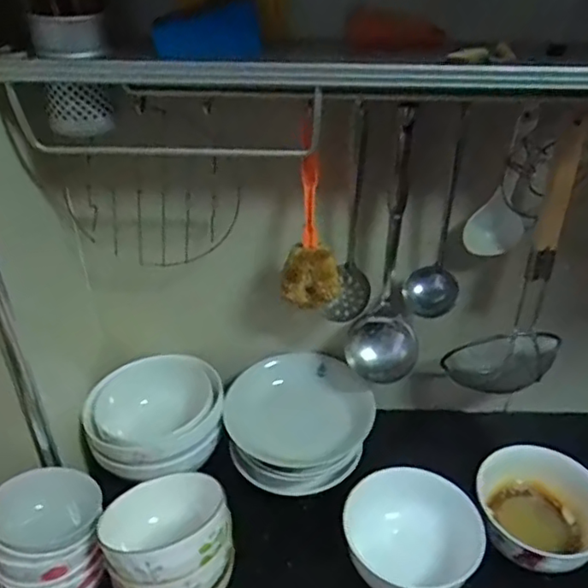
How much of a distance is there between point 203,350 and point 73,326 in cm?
17.9

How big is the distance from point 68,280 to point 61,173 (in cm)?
19.1

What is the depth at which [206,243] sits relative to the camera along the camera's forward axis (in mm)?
732

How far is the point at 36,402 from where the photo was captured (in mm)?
654

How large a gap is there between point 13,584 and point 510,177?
2.230 feet

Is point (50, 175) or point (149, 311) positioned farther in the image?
point (149, 311)

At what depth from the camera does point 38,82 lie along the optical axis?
0.534 meters

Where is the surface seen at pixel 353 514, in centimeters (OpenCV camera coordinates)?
(7.3, 27.0, 74.1)

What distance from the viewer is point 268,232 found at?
30.23 inches

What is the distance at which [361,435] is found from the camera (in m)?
0.811

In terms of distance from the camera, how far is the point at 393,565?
2.359 ft

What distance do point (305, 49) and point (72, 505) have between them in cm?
54.2

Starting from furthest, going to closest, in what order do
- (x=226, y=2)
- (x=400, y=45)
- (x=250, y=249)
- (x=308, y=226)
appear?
(x=250, y=249) → (x=308, y=226) → (x=400, y=45) → (x=226, y=2)

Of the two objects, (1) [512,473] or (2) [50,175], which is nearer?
(2) [50,175]

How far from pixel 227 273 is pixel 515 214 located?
1.205 ft

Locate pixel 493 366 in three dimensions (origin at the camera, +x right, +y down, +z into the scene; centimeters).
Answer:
(26.8, 9.7, 81.2)

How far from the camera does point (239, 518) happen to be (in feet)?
2.442

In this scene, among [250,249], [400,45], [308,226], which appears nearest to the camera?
[400,45]

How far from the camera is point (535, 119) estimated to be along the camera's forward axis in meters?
0.652

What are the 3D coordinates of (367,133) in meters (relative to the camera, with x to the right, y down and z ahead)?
(0.078, -0.169, 0.637)

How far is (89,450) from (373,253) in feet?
1.462

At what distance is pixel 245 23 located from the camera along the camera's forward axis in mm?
549

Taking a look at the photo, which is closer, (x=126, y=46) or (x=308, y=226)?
(x=126, y=46)
